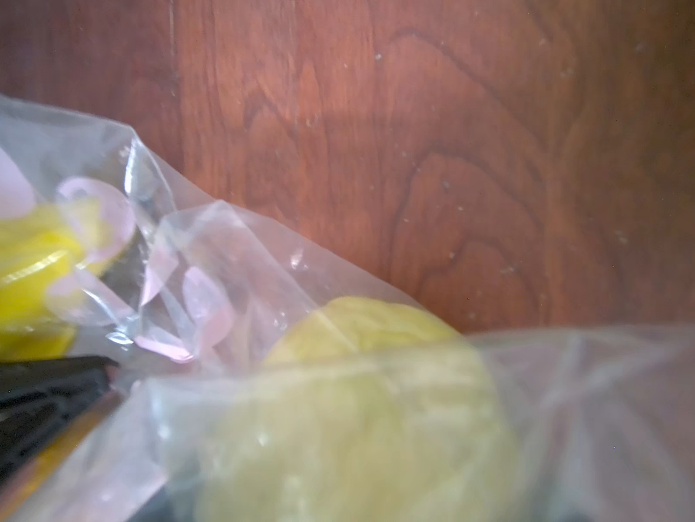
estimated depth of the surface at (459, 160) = 96mm.
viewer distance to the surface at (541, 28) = 85mm.
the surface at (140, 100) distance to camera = 134mm.
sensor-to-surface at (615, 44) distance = 80mm.
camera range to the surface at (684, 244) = 79mm.
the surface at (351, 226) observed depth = 109mm.
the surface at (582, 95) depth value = 84mm.
